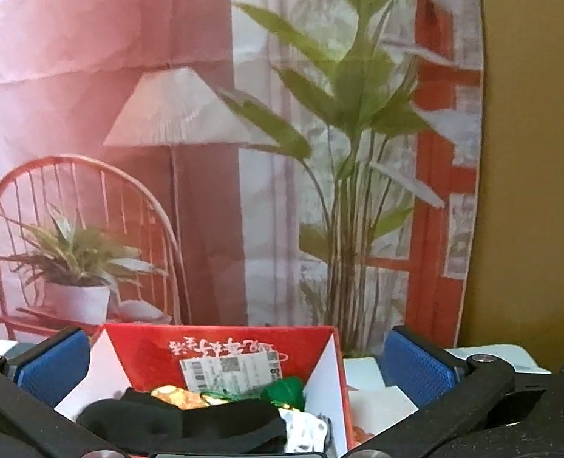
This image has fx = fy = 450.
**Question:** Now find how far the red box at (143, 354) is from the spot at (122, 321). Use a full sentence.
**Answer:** A straight line from the spot at (122, 321) to the red box at (143, 354) would be 29.8 cm long.

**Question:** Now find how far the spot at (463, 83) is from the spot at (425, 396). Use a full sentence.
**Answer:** A straight line from the spot at (425, 396) to the spot at (463, 83) would be 66.7 cm long.

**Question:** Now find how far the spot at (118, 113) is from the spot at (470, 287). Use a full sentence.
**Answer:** A straight line from the spot at (470, 287) to the spot at (118, 113) would be 68.5 cm long.

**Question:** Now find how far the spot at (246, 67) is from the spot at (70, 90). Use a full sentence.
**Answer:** A straight line from the spot at (70, 90) to the spot at (246, 67) would be 30.5 cm long.

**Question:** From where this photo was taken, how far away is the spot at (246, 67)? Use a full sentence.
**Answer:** Seen from the camera, the spot at (246, 67) lies at a depth of 66.8 cm.

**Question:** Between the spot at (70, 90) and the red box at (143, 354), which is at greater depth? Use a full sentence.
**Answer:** Between the spot at (70, 90) and the red box at (143, 354), the object deeper in the scene is the spot at (70, 90).

